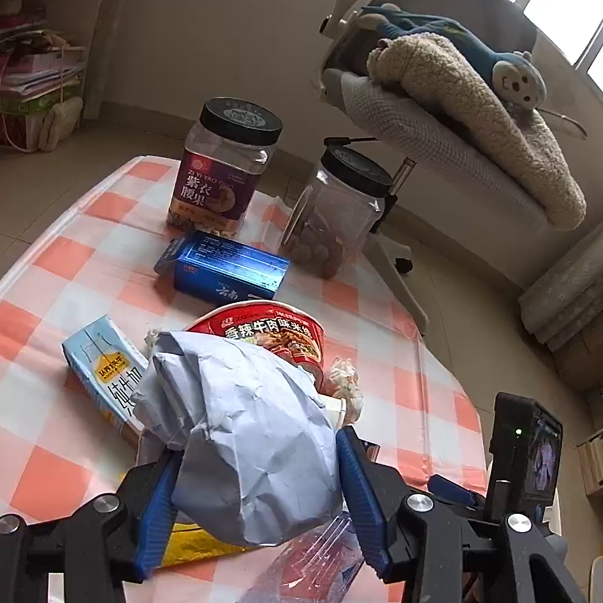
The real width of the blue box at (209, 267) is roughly 0.073 metres.
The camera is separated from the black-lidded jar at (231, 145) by 0.325 metres.
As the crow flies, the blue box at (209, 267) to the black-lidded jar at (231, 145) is 0.137 metres.
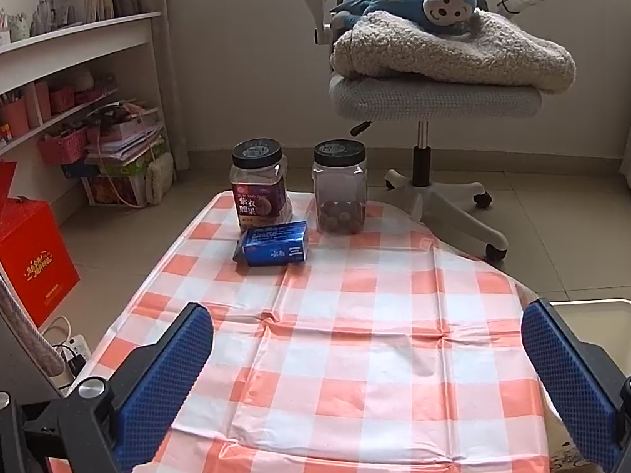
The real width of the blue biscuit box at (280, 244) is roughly 0.067 metres.
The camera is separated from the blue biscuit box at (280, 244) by 0.634 metres.
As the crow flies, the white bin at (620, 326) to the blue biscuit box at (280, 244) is 0.605 metres.
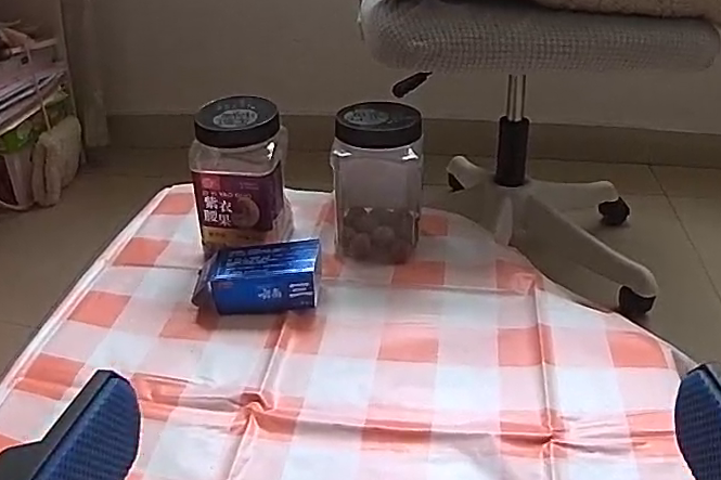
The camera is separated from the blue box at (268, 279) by 0.644 metres.
